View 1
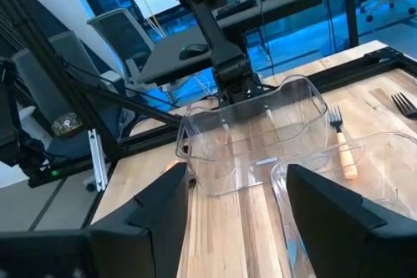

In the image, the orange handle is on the right.
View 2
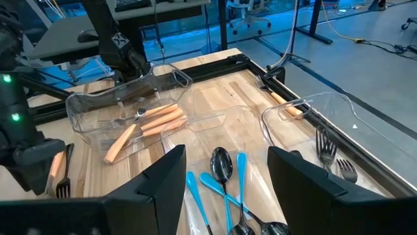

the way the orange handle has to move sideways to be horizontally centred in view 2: right.
